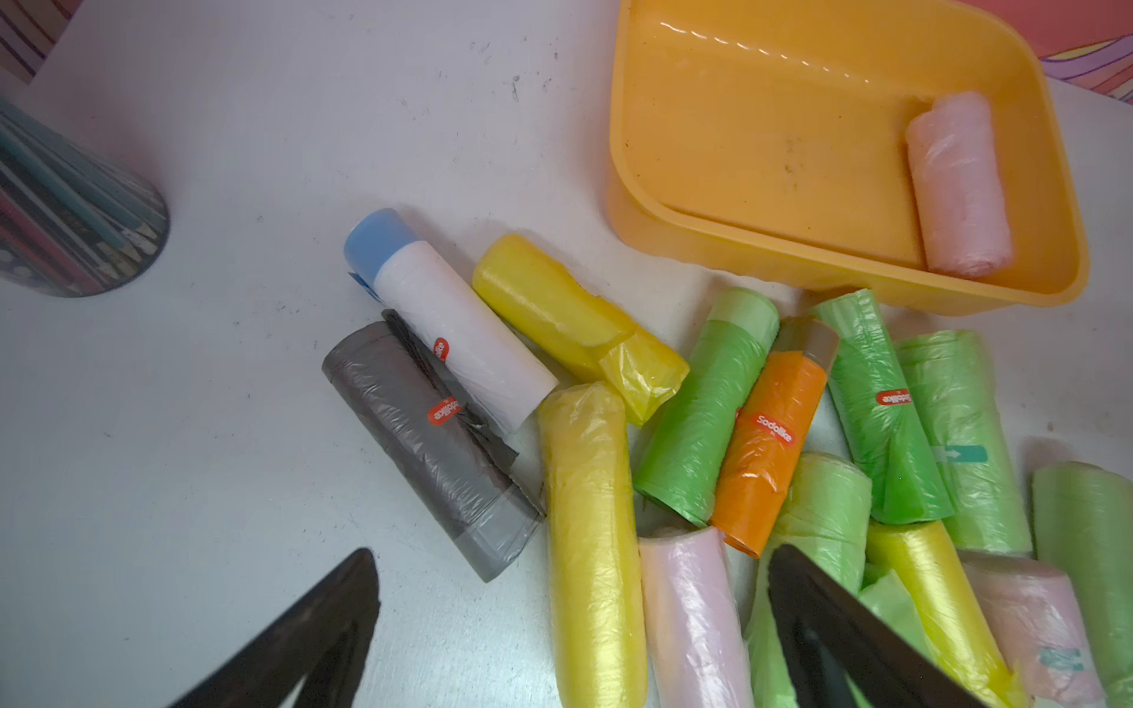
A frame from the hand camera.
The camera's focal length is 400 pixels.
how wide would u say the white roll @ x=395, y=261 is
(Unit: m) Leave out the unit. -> 0.040
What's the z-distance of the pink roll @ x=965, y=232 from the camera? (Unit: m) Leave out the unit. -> 0.313
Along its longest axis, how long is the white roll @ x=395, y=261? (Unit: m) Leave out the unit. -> 0.146
